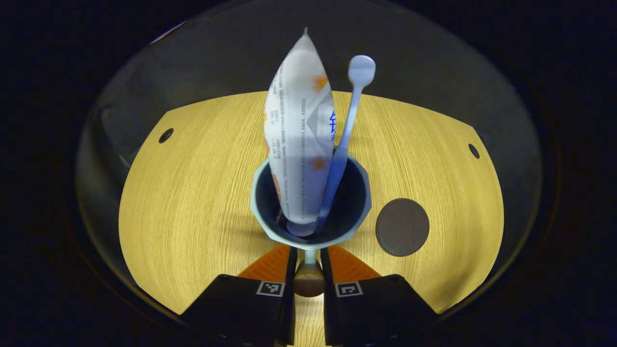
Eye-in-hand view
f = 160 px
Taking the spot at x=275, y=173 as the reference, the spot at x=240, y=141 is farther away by 213 mm.
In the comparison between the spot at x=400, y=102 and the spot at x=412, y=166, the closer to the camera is the spot at x=412, y=166.
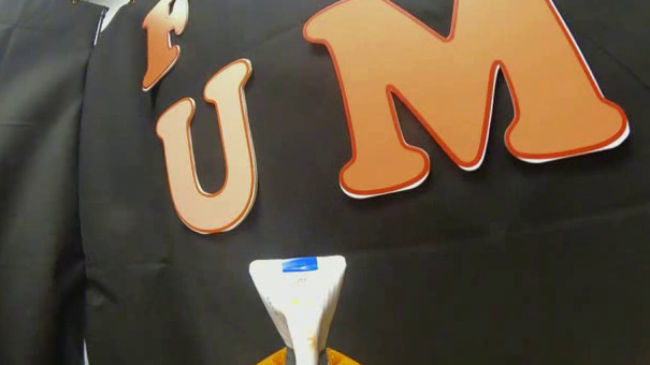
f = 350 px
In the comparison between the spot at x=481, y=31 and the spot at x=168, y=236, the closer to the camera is the spot at x=481, y=31.
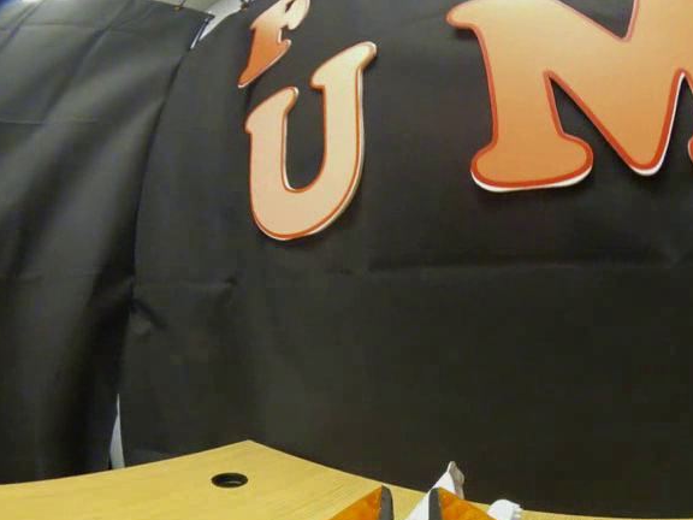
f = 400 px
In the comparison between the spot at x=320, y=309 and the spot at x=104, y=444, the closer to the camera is the spot at x=320, y=309.
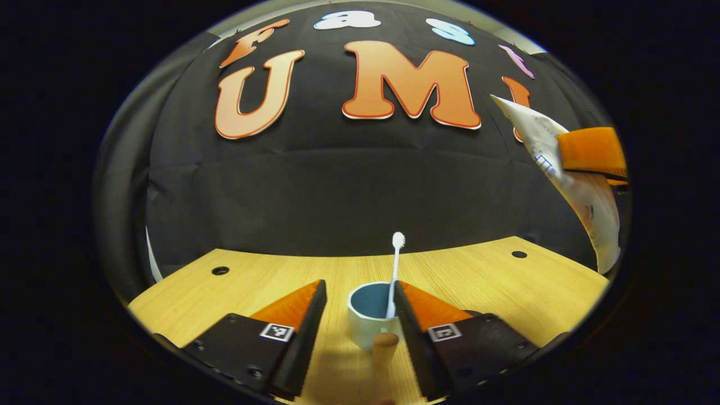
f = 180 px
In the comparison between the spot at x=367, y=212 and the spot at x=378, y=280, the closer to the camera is the spot at x=378, y=280.
